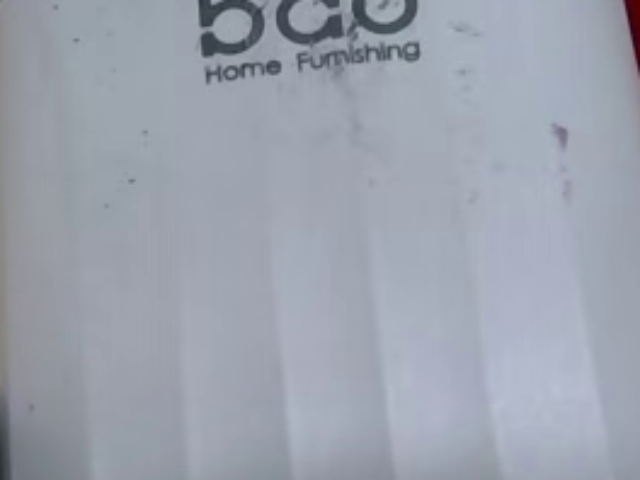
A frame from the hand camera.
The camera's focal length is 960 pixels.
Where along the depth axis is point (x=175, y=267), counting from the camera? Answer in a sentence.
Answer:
The depth of point (x=175, y=267) is 8 cm.
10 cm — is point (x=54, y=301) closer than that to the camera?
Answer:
yep
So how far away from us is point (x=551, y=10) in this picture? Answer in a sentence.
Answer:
The camera depth at point (x=551, y=10) is 9 cm.
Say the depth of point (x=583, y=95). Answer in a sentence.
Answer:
Seen from the camera, point (x=583, y=95) lies at a depth of 9 cm.
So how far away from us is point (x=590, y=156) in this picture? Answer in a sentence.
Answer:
From where the picture was taken, point (x=590, y=156) is about 8 cm away.
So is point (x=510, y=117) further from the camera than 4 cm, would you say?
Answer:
yep
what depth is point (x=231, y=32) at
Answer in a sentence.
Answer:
The camera depth at point (x=231, y=32) is 9 cm.
